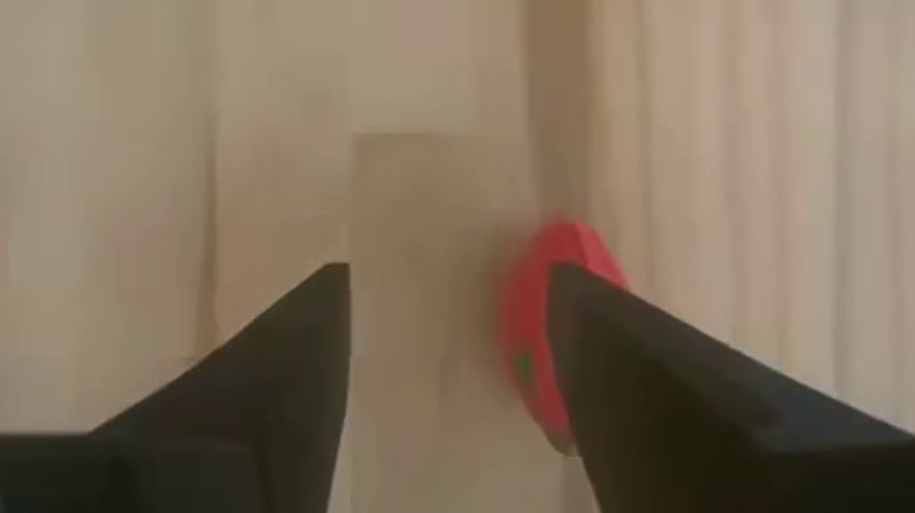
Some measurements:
Q: Which side of the fingers is the red egg-shaped toy fruit seen at column 570, row 245 on, and how far over?
(A) right 0.054 m
(B) left 0.054 m
A: (A)
